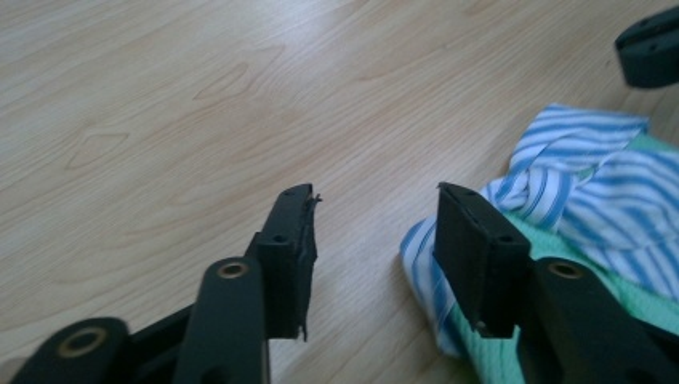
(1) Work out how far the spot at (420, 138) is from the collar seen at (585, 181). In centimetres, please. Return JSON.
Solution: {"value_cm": 7.4}
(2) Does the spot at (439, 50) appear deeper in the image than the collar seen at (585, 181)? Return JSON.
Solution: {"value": true}
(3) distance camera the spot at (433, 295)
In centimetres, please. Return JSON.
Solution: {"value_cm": 11.0}
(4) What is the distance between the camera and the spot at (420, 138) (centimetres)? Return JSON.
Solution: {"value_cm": 17.7}
